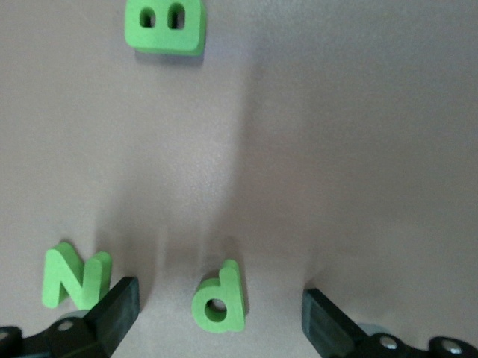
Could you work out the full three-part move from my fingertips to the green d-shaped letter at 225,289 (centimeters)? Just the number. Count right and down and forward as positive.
[0.3, -1.7, -3.3]
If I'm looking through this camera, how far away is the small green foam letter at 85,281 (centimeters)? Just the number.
13.7
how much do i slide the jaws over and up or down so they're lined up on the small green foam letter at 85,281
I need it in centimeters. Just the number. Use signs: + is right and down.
[-6.4, -1.7]
